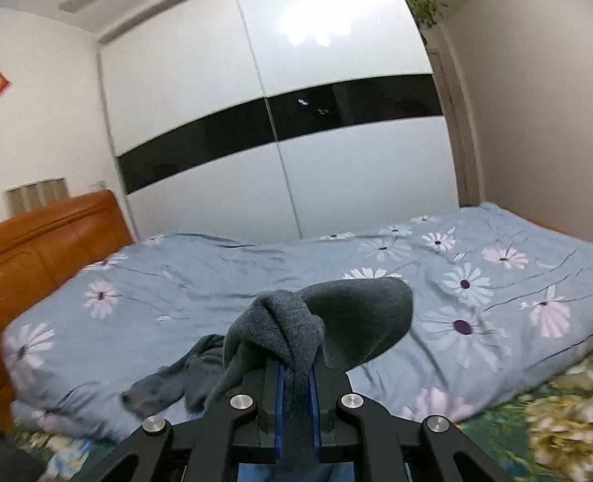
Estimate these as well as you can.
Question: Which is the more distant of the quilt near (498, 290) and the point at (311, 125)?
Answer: I think the point at (311, 125).

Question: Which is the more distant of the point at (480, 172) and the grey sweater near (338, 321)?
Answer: I think the point at (480, 172).

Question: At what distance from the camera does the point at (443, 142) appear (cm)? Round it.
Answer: 148 centimeters, roughly.

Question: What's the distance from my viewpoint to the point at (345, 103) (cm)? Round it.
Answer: 145 centimeters or so.

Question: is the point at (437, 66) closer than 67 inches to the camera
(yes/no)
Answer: No

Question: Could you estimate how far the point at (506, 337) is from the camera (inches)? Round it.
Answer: It's 15 inches away.

